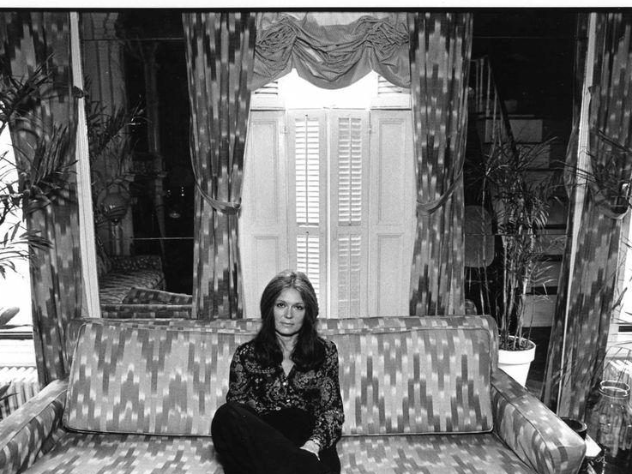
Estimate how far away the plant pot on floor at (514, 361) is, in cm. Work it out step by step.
Opposite edges: (531, 341), (518, 383)
Physical size: about 21.3 cm
Apparent size = sqrt((531 - 518)^2 + (383 - 341)^2) = 44 px
Focal length: about 660 px
Depth = focal length * physical size / apparent size = 660 * 21.3 / 44 = 319.5 cm
